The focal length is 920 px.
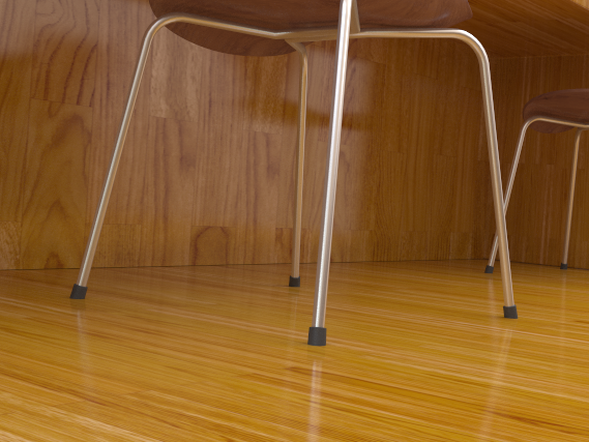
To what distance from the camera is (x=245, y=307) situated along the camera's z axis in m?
1.10

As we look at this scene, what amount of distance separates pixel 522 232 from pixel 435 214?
0.97ft

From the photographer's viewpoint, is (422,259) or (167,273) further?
(422,259)

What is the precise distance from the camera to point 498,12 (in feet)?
6.36

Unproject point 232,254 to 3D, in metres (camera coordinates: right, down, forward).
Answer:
(-0.12, 0.06, 1.74)

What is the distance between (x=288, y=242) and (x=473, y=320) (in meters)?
0.78

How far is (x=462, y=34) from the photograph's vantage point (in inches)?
44.6

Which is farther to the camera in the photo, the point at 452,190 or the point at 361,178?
the point at 452,190

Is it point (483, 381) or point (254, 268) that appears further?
point (254, 268)

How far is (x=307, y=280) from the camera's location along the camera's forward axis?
60.3 inches

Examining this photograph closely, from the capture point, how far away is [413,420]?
23.0 inches

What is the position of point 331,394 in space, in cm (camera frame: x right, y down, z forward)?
(3, 12, 65)

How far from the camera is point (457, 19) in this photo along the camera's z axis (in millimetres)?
1143

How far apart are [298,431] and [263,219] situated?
1272 mm

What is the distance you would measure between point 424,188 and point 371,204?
234mm

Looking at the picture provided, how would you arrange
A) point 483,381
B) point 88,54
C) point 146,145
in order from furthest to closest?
point 146,145 > point 88,54 > point 483,381

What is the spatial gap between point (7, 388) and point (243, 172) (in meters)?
1.17

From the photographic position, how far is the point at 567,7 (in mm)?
1846

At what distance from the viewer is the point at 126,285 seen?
4.17 ft

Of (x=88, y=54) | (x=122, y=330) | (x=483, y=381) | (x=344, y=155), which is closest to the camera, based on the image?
(x=483, y=381)

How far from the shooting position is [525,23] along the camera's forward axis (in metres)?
2.03

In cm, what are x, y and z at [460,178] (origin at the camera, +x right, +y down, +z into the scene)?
(43, -11, 240)

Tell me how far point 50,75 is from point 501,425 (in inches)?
40.2
